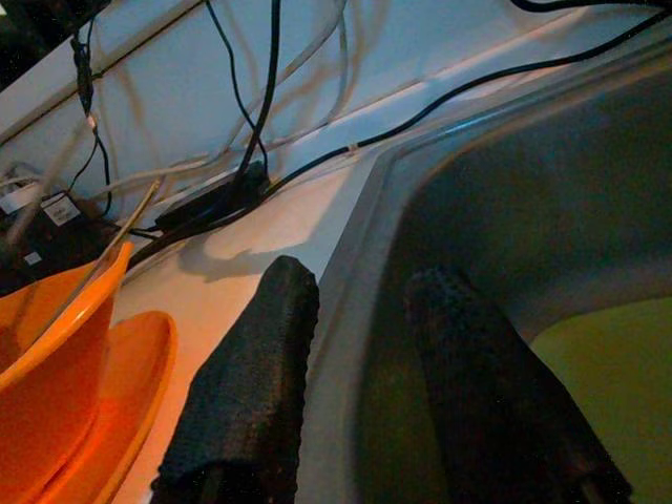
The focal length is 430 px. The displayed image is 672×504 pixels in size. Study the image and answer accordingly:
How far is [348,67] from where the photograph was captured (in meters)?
0.420

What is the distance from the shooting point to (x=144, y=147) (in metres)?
0.527

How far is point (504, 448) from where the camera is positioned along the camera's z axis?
0.061m

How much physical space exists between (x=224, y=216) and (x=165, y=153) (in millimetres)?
142

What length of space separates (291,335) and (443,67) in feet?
1.279

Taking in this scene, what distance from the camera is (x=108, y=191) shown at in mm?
576

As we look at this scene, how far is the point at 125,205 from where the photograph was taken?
1.910 feet

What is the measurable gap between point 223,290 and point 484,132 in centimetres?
22.3

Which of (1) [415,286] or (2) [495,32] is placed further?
(2) [495,32]

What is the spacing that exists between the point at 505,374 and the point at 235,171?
465 mm

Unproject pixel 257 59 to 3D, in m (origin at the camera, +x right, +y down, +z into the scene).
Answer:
(-0.083, -0.192, 0.431)

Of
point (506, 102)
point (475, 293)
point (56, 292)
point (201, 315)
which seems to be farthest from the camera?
point (506, 102)

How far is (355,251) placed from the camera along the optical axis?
23.1cm

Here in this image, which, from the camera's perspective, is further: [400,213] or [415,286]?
[400,213]

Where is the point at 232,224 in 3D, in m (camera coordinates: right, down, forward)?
(-0.107, -0.022, 0.427)

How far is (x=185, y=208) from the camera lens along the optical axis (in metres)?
0.478

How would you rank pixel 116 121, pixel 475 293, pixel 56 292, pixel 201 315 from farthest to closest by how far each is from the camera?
1. pixel 116 121
2. pixel 201 315
3. pixel 56 292
4. pixel 475 293

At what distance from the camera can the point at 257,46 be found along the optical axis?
0.424 m

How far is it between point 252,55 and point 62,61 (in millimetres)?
227

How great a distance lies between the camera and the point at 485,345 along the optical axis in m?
0.069

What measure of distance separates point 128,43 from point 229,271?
30.6 centimetres

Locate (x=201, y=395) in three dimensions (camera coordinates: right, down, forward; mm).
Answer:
(-21, 23, 63)

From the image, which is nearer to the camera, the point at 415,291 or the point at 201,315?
the point at 415,291
